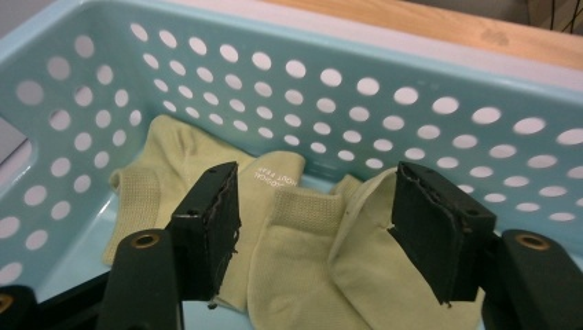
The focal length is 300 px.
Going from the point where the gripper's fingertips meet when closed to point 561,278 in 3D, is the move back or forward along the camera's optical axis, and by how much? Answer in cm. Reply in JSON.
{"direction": "back", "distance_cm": 5.7}

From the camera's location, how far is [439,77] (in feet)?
0.347

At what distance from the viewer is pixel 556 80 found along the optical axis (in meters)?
0.226

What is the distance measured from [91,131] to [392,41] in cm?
22.6

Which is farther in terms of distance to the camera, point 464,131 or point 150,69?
point 150,69

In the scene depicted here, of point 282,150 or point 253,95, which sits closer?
point 253,95

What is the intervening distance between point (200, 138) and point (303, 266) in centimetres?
9.3

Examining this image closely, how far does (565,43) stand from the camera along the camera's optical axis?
0.913 feet

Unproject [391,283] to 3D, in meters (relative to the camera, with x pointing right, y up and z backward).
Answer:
(0.044, -0.053, -0.132)

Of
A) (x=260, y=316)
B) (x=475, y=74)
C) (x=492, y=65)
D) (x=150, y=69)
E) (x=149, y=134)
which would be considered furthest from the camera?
(x=492, y=65)

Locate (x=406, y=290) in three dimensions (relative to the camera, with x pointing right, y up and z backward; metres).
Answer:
(0.051, -0.056, -0.131)

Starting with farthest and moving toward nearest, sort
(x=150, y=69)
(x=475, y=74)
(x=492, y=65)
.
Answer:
(x=492, y=65) > (x=150, y=69) > (x=475, y=74)

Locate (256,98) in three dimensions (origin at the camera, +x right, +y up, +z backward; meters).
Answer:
(-0.016, 0.032, -0.144)

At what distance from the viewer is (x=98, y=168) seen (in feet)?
0.500

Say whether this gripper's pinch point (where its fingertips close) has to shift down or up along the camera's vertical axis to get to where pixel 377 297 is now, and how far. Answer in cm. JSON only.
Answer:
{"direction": "down", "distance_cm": 5.1}

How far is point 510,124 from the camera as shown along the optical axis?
0.363ft

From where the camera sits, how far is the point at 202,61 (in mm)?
136

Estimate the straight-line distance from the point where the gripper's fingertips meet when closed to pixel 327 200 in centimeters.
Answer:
2.7

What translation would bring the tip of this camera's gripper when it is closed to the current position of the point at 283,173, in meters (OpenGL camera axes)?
(-0.012, 0.002, -0.037)

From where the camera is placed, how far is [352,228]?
137mm

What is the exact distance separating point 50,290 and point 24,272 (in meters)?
0.016

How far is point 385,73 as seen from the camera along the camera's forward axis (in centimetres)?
11.1

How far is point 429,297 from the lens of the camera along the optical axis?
5.14 inches

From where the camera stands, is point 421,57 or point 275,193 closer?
point 421,57

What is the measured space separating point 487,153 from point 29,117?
0.186m

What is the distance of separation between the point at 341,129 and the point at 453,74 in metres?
0.052
